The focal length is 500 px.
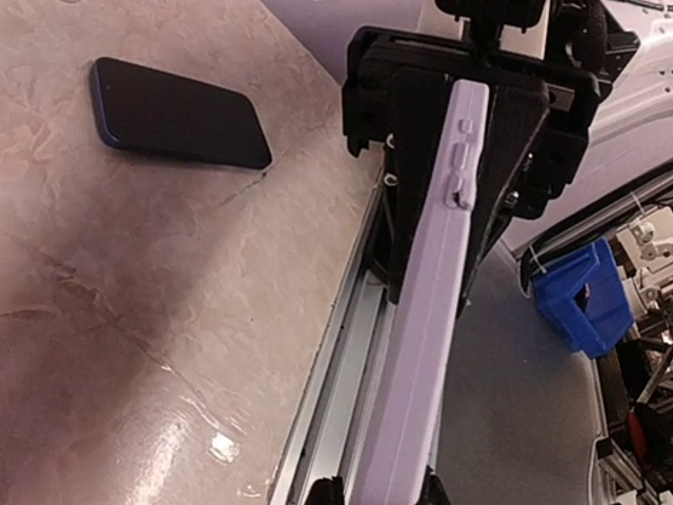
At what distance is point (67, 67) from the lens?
0.28m

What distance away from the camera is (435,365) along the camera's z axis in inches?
3.63

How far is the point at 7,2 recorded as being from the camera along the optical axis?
254 mm

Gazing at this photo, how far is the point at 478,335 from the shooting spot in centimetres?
51.2

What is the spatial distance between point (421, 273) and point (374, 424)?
0.04 metres

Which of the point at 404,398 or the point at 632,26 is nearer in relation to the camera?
the point at 404,398

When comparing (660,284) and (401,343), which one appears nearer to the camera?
(401,343)

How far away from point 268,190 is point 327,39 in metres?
0.34

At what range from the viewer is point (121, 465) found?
0.20 meters

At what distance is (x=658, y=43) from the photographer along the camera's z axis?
286 mm

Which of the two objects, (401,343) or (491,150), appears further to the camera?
(491,150)

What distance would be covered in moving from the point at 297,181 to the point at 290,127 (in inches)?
2.55

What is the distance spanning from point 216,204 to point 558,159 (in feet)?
0.71

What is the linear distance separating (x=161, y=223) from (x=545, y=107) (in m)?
0.22

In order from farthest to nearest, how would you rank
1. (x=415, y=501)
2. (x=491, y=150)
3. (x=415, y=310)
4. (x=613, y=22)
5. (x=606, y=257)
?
(x=606, y=257)
(x=613, y=22)
(x=491, y=150)
(x=415, y=310)
(x=415, y=501)

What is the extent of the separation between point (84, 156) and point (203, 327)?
0.390 ft

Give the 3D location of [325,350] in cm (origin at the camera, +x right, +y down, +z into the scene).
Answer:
(-0.7, 6.6, 33.5)

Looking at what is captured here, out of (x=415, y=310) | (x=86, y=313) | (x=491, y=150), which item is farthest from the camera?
(x=86, y=313)

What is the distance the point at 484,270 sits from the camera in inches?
24.16

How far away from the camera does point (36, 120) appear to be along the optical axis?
0.24 metres

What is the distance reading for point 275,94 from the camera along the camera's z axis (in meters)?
0.45

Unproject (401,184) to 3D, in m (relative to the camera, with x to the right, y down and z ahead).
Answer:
(0.020, -0.021, 0.158)

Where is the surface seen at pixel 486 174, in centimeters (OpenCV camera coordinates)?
(4.7, -2.4, 15.1)
